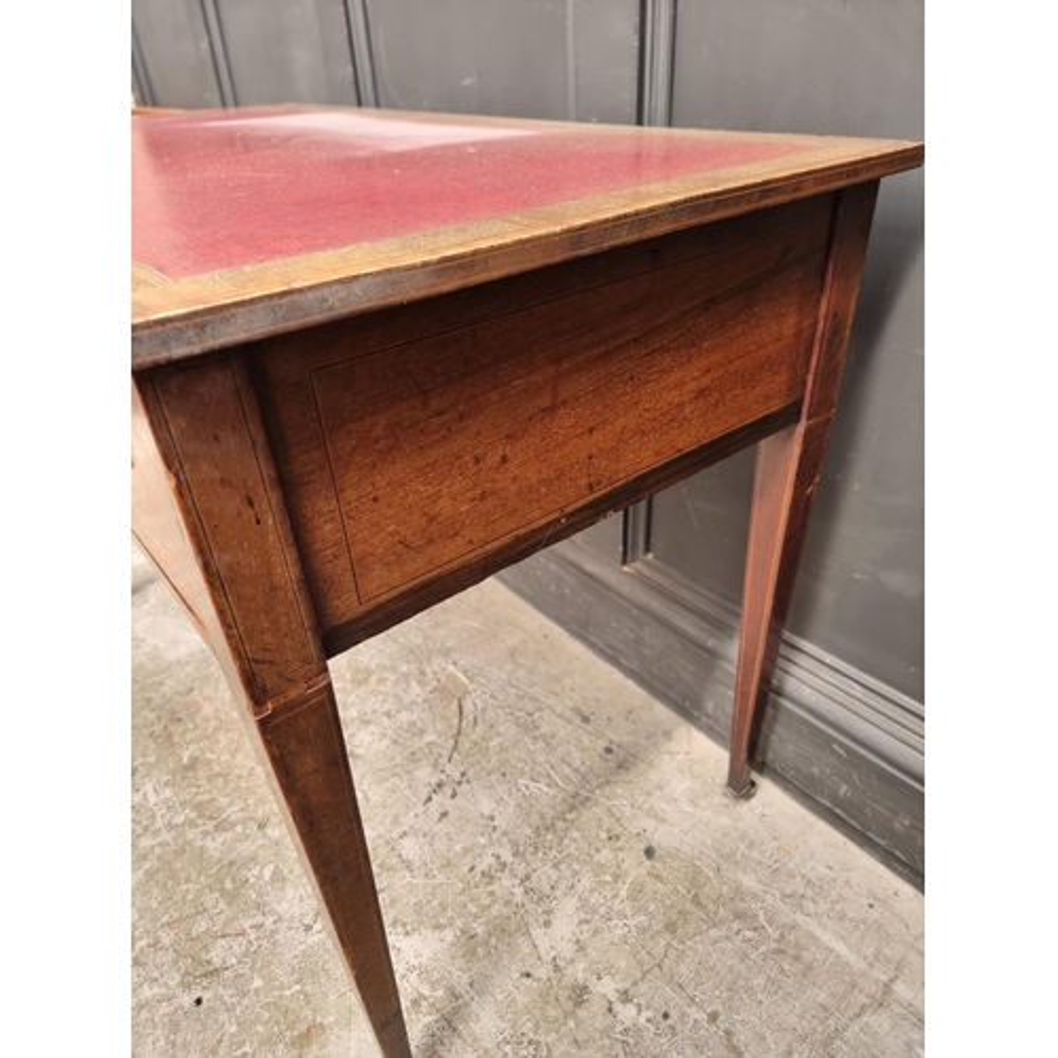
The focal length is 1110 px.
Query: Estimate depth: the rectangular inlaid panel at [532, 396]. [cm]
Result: It's roughly 68.5cm from the lens.
